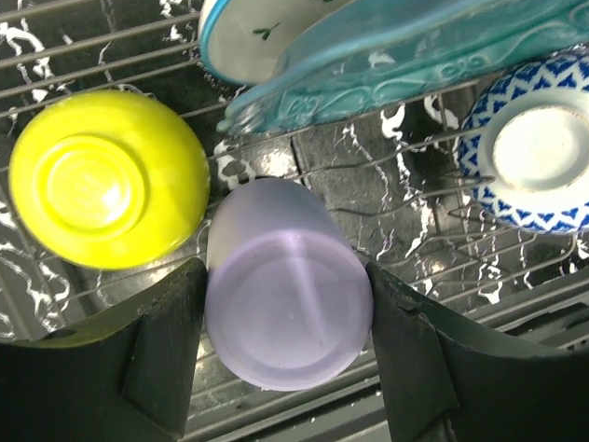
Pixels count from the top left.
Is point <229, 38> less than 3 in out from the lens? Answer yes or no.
no
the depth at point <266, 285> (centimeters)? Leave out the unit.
12.3
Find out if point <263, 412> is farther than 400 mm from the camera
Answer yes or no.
no
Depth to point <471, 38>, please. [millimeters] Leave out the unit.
196
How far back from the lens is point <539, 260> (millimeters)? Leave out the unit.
331
